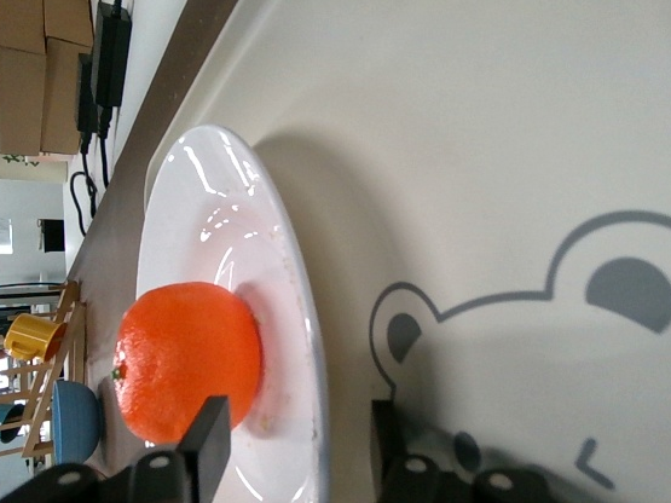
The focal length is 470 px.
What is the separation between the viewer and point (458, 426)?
131 millimetres

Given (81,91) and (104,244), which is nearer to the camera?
(104,244)

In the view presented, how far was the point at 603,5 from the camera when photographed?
9.9cm

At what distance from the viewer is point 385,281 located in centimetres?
15.6

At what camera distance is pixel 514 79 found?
0.382 feet

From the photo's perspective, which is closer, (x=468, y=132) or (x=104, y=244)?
(x=468, y=132)

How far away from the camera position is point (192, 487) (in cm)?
12.2

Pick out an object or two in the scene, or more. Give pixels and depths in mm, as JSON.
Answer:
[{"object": "white plate", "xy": [204, 220], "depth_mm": 250}, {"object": "cream tray", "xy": [487, 144], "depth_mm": 123}]

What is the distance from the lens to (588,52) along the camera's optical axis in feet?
0.334

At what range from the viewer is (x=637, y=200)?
94mm

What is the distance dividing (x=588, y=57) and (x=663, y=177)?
0.031 m

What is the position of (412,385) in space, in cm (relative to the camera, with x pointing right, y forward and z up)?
(2.4, 14.6, -4.2)

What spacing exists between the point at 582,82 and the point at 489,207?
3.5cm

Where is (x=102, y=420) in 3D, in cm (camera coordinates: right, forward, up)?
(-33.8, 66.9, -24.4)

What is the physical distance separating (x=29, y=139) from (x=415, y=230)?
2.985 feet

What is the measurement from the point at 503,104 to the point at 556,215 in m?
0.032

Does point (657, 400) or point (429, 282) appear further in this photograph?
point (429, 282)

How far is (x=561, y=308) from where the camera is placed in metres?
0.107
